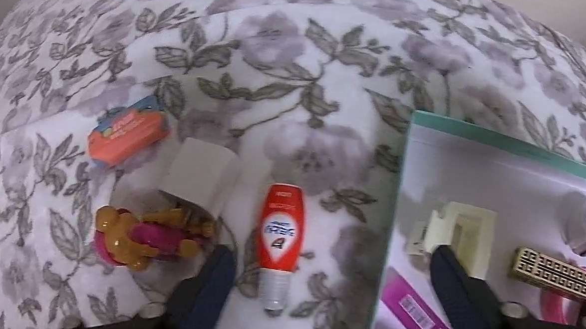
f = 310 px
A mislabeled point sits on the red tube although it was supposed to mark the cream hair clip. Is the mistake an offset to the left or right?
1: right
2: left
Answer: 2
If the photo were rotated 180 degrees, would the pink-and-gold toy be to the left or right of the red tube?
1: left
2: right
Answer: 2
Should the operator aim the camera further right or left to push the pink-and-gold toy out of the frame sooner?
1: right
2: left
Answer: 1
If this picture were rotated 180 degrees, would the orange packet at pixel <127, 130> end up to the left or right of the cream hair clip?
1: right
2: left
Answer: 1
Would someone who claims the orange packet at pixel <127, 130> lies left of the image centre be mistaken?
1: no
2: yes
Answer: 1
